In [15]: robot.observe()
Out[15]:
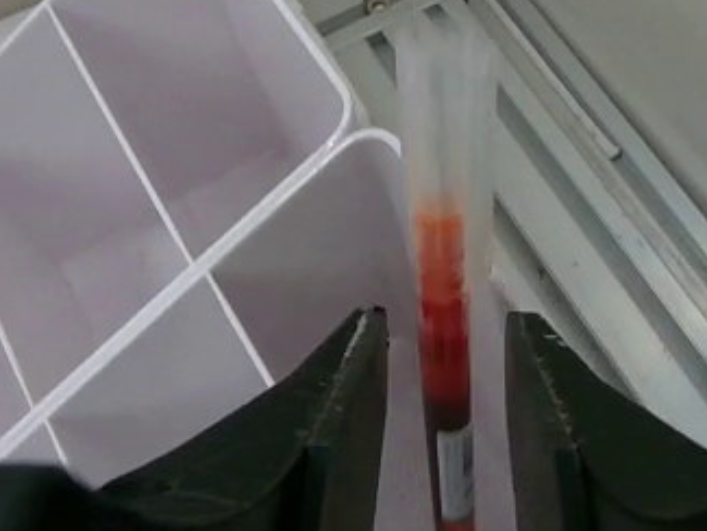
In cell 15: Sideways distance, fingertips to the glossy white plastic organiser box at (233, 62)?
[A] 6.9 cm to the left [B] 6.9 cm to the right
A
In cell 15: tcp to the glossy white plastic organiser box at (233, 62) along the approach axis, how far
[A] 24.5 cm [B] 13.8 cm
B
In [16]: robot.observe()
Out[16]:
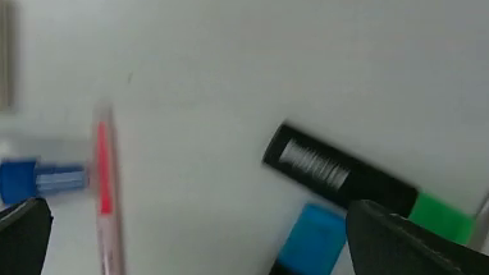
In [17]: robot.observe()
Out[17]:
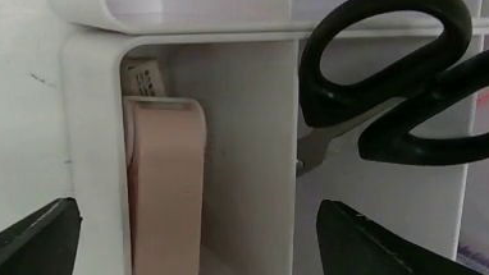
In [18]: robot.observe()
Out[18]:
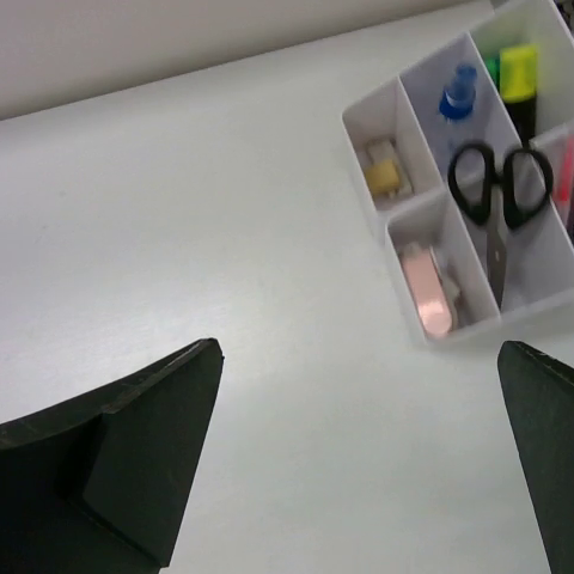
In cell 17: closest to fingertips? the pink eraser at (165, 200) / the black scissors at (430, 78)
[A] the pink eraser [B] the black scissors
A
